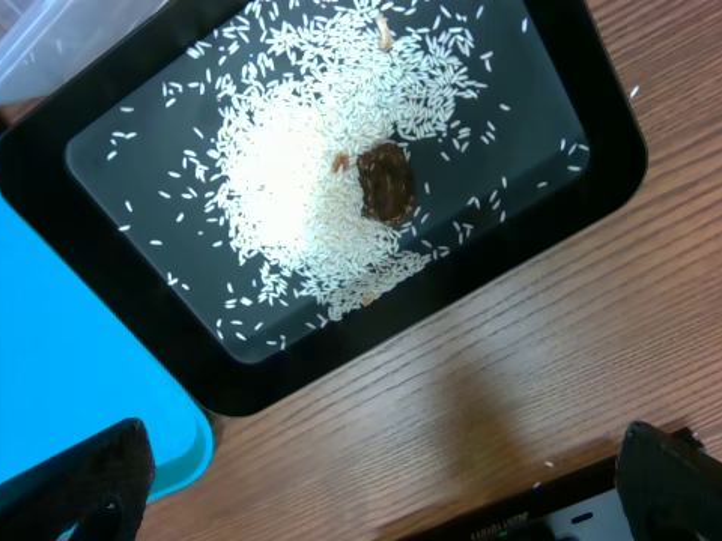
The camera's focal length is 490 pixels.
how far to strafe and how far to raise or lower to aim at the black tray at x=44, y=160
(in m) 0.175 m left, 0.019 m up
In the approach direction, what's the distance between the fingertips and the black tray at x=44, y=160? (in m) 0.176 m
